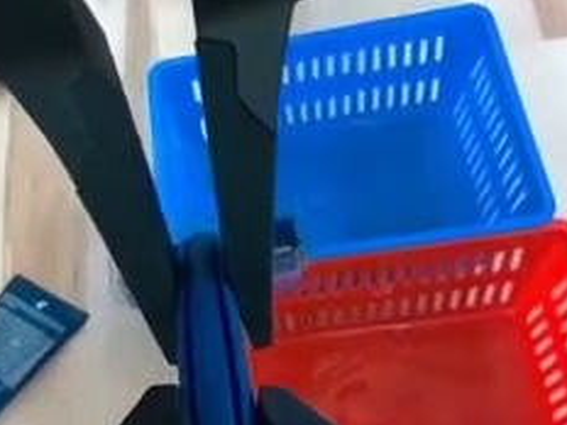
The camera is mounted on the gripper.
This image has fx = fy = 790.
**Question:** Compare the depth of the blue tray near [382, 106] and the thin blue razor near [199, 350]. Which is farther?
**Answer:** The blue tray

